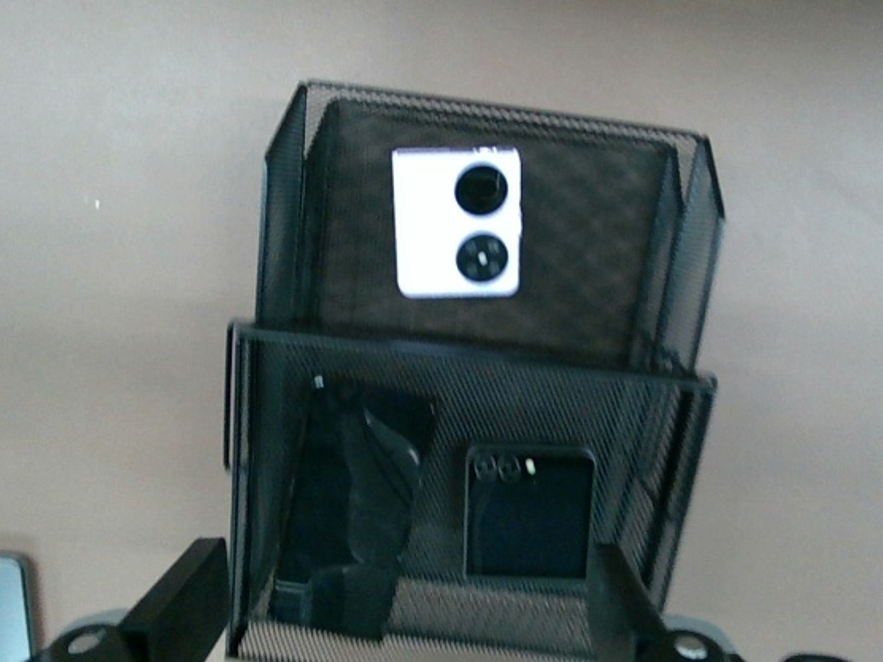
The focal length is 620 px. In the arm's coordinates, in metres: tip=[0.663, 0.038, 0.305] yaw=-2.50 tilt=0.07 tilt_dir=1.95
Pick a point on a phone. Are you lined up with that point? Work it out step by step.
Phone: at (526, 491)
Spot straight below the gripper: (444, 338)
Offset right in the picture ≈ 0.047 m
Offset up in the picture ≈ -0.060 m
Picture right, in the arm's axes = (cos(yaw), sin(yaw)) = (cos(-2.50), sin(-2.50)) = (-0.801, -0.598)
Picture up, in the arm's axes = (-sin(yaw), cos(yaw)) = (0.598, -0.801)
Move = offset right × picture right + offset up × picture up = 0.047 × (-0.801, -0.598) + (-0.060) × (0.598, -0.801) = (-0.074, 0.020) m
New position = tip + move = (0.663, 0.038) + (-0.074, 0.020) = (0.589, 0.058) m
Distance to move = √((-0.074)² + 0.020²) = 0.077 m
Lined up (within 0.02 m)? 0.077 ≥ 0.02, so no
